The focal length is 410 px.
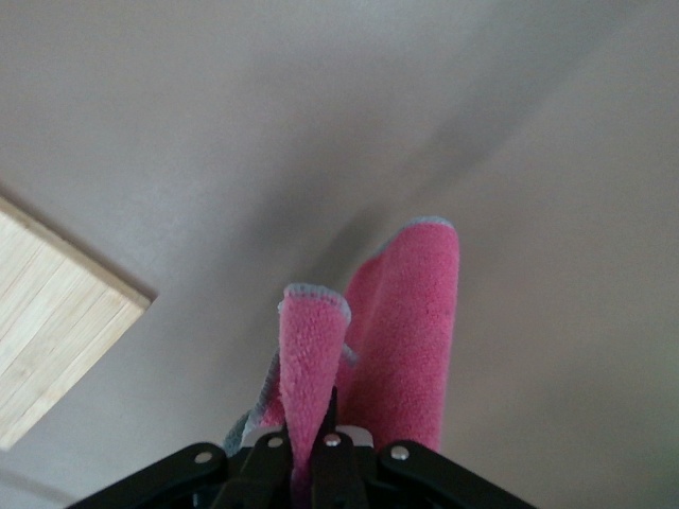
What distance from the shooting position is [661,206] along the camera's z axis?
0.357 m

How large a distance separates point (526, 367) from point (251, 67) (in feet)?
1.340

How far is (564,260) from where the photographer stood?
0.386 meters

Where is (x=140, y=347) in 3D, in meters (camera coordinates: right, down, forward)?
(-0.225, 0.102, 0.455)

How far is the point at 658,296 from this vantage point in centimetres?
40.2

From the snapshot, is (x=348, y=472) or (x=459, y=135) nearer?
(x=348, y=472)

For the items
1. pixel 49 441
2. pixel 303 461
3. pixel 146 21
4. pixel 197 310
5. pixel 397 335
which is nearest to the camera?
pixel 303 461

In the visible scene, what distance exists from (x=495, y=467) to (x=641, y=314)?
0.900 feet

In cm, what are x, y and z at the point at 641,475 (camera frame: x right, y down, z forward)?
(40.0, 29.3, 54.4)

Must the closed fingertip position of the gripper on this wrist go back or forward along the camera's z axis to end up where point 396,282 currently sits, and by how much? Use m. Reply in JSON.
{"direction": "forward", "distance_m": 0.045}

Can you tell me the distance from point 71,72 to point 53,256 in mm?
168

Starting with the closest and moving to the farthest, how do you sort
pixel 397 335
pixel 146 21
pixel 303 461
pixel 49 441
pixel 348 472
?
1. pixel 348 472
2. pixel 303 461
3. pixel 397 335
4. pixel 146 21
5. pixel 49 441

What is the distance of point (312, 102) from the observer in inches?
12.73

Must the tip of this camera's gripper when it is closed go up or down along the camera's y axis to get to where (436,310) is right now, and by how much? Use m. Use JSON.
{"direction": "up", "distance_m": 0.035}

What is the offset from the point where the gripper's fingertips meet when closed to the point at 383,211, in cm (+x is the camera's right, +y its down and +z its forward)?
(4.8, -10.0, 20.3)

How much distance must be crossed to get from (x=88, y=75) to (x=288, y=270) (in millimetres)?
229

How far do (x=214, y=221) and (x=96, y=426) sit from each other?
0.353 meters

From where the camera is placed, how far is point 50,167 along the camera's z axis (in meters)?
0.355

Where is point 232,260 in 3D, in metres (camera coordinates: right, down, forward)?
(-0.106, 0.004, 0.397)

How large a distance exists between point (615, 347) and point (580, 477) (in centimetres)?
23.4

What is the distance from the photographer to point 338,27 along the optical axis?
11.70 inches

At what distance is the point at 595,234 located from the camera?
1.221 ft

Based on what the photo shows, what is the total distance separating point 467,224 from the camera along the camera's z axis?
1.218ft

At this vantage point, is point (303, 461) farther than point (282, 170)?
No

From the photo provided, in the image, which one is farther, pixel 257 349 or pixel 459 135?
pixel 257 349

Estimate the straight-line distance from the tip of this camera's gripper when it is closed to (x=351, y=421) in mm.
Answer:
17

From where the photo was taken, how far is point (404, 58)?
30.6 centimetres
